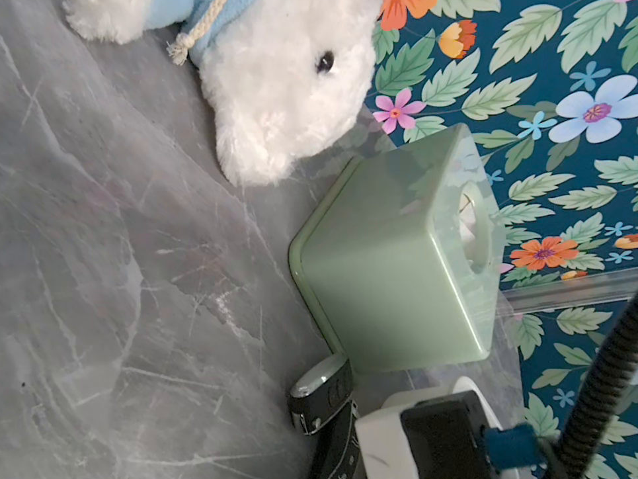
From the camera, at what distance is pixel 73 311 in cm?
17.6

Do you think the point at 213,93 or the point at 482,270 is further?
the point at 482,270

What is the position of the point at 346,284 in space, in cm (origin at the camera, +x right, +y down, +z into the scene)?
(1.6, 3.0, 31.7)

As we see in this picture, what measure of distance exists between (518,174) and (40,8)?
0.60m

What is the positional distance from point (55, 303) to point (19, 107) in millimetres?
84

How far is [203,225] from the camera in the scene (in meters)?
0.26

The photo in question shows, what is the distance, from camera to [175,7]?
228 millimetres

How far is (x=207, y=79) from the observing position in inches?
10.35

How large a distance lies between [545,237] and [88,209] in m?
0.72

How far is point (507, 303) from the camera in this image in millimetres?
856

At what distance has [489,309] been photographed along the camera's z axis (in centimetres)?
34.6

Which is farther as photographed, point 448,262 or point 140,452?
point 448,262

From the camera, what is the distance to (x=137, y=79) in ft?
0.80

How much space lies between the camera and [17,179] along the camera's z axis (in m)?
0.17

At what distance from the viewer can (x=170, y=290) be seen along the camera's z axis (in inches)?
8.90

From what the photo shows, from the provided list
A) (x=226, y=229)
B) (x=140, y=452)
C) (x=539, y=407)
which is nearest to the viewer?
(x=140, y=452)

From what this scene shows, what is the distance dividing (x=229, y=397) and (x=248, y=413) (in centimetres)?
1.8

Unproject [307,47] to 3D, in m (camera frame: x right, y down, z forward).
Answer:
(-0.010, -0.096, 0.252)

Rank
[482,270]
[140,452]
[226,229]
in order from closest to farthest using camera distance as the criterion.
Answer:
[140,452] < [226,229] < [482,270]

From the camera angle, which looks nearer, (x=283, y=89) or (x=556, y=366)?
(x=283, y=89)

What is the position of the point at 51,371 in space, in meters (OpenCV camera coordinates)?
(-0.111, 0.051, 0.162)

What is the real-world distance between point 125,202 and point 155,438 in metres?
0.11

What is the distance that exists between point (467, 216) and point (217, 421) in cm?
26.2
